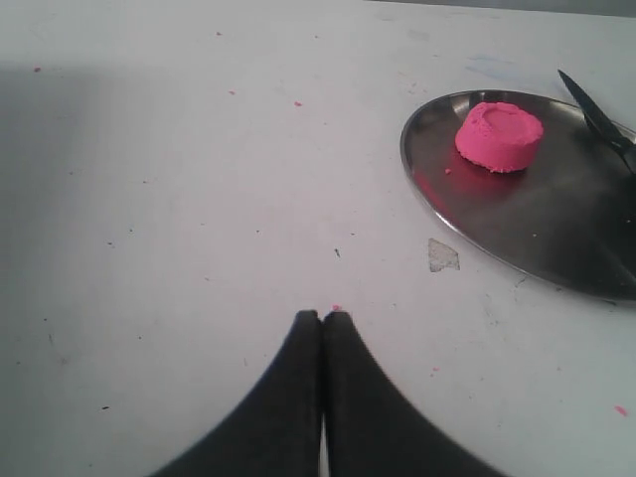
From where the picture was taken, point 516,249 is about 13.6 in away.
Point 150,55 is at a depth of 19.4 in.
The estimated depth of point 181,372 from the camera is 9.8 in.
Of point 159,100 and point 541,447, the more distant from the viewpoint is point 159,100.
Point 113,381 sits 9.5 in from the camera.
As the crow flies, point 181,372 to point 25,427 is 2.7 in.
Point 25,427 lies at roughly 8.7 in from the camera.
